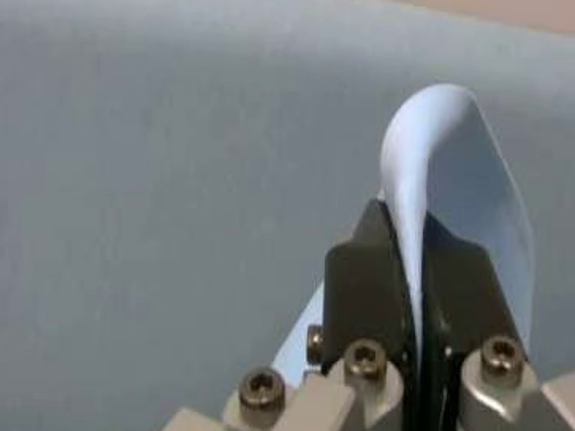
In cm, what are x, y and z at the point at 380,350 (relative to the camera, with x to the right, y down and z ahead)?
(1.7, 1.8, 9.2)

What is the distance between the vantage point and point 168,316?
530mm

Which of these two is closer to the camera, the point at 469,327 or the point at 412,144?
the point at 469,327

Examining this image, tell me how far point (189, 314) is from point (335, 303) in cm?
44.3

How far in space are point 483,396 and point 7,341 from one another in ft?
1.765

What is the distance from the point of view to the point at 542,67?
1.643 ft

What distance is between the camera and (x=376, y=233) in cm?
12.5

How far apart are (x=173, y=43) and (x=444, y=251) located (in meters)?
0.388

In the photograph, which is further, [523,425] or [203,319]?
[203,319]

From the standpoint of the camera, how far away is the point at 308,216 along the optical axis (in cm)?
51.0

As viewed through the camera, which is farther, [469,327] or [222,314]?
[222,314]

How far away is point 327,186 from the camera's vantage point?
1.648 feet

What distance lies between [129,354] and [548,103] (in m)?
0.466

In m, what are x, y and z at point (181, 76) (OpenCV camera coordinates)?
(-0.090, -0.091, 0.467)

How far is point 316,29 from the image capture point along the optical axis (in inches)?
18.73

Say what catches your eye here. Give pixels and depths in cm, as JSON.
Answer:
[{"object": "blue shirt", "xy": [453, 164], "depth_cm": 13.7}]

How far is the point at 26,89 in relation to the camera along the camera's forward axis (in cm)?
46.1

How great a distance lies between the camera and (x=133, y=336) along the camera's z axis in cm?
53.4
